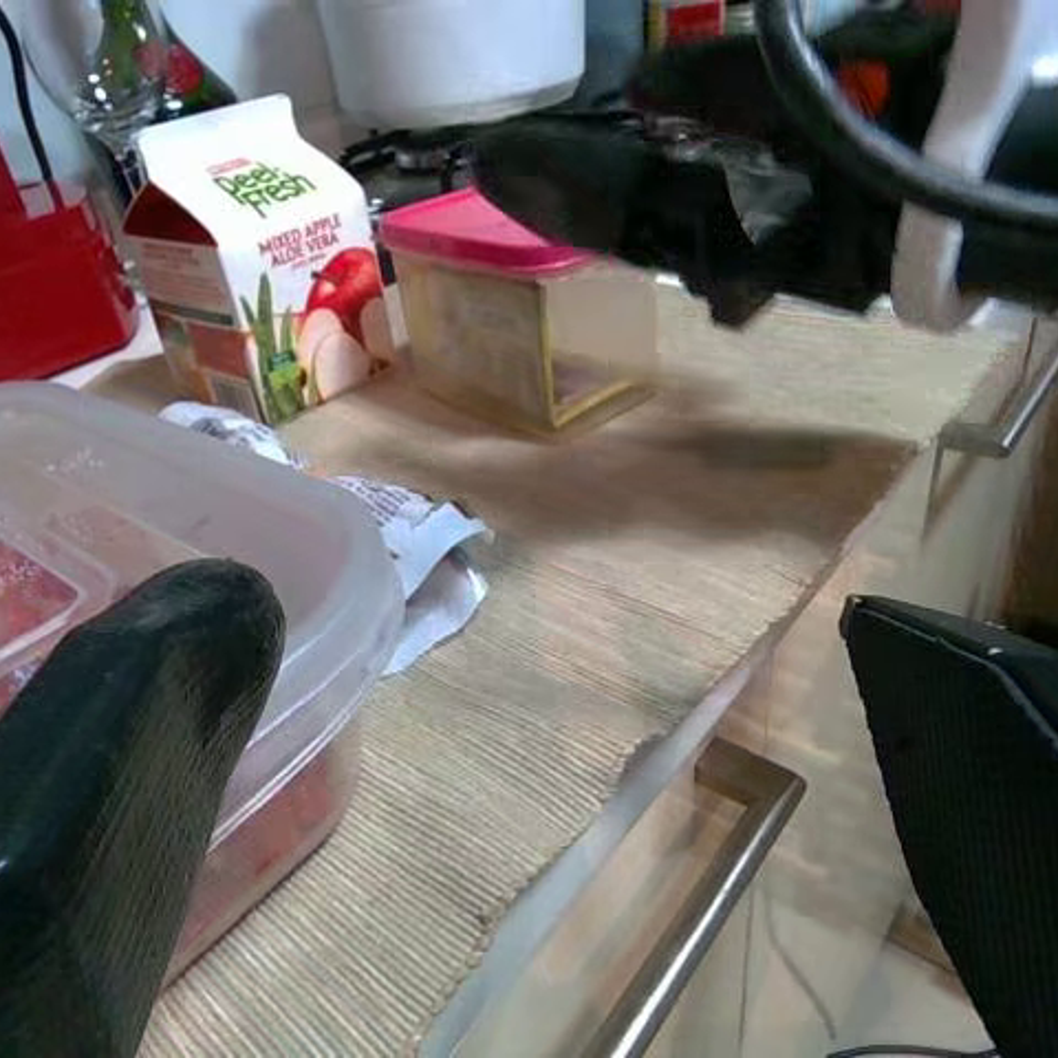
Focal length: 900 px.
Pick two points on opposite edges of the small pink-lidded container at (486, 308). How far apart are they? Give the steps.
True size ~ 9.5 cm
Edges: (394, 263), (646, 386)
Size in pixels = sqrt((646 - 394)**2 + (386 - 263)**2) = 280 px
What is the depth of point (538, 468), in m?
0.278
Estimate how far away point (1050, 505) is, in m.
0.869
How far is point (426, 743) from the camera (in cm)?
19.2
